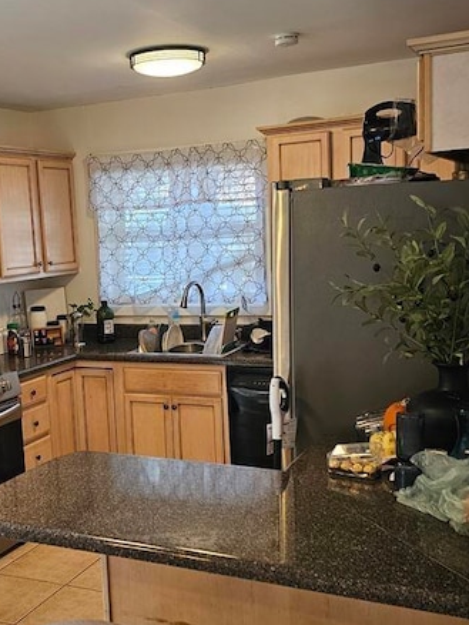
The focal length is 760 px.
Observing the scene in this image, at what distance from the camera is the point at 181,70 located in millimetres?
3800

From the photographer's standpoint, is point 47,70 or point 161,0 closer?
point 161,0

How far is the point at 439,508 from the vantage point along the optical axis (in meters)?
1.69

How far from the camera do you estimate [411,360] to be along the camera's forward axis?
8.42 ft

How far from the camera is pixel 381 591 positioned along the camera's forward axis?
1408 mm

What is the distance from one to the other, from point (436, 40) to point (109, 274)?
2973 millimetres

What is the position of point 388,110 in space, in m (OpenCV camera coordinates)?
(0.64, -0.85, 3.29)

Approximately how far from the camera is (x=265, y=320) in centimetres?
484

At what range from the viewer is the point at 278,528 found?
1671 millimetres

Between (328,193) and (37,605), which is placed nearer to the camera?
(328,193)

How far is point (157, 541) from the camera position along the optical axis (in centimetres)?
159

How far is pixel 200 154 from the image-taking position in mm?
4874

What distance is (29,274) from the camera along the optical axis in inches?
185

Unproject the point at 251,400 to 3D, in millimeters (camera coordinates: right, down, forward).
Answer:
(90, 491, 4242)

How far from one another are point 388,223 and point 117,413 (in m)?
2.59

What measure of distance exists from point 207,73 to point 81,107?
3.99 feet

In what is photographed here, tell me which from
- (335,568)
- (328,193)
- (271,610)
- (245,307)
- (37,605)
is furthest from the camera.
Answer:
(245,307)

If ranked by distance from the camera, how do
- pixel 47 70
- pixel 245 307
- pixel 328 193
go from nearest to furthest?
pixel 328 193 < pixel 47 70 < pixel 245 307

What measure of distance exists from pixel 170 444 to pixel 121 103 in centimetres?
229

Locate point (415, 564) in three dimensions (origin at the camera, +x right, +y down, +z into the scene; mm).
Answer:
(344, 483, 1483)

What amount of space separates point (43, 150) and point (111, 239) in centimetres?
74

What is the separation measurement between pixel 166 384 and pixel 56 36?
2070 millimetres

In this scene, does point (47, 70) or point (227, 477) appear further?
point (47, 70)
